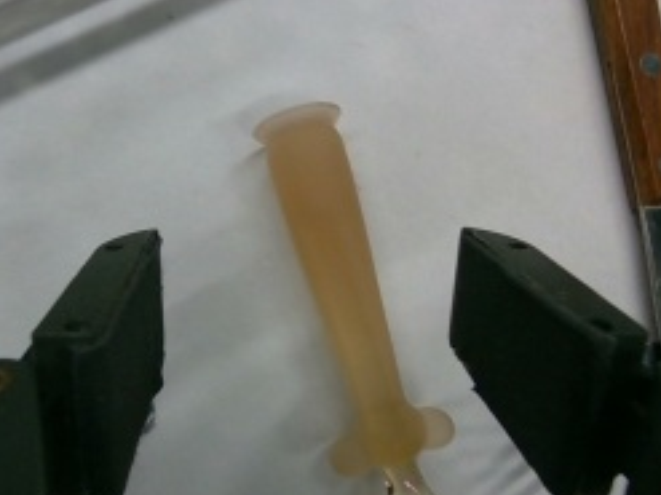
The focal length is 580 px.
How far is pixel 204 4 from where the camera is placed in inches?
5.71

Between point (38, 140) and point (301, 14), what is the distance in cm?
7.4

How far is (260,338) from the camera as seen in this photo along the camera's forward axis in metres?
0.135

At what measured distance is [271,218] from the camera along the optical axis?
0.460 feet

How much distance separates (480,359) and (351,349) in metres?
0.041

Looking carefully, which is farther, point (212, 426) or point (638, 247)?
point (638, 247)

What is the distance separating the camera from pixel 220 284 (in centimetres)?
13.5

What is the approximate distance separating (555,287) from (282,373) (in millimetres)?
70

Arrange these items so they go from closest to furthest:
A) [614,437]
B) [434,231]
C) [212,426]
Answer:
1. [614,437]
2. [212,426]
3. [434,231]

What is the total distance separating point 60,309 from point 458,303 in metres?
0.066

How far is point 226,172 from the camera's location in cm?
14.0

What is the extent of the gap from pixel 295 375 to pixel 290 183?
0.148 ft

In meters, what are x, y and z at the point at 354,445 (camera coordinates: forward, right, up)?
(0.132, 0.005, -0.044)

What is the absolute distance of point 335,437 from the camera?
0.136m

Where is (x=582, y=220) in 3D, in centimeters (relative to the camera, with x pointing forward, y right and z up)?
(16.0, 6.5, 0.7)

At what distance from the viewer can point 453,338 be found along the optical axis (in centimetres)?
10.9

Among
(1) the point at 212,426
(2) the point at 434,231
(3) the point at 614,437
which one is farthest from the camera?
(2) the point at 434,231

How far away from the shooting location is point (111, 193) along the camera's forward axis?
13.2 cm

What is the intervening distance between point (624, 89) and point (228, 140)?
0.105 meters

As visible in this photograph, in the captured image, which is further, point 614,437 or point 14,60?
point 14,60

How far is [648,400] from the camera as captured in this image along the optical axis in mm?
72

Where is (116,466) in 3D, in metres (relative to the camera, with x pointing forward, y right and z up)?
(0.071, -0.027, -0.028)

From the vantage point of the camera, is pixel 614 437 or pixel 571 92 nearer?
pixel 614 437
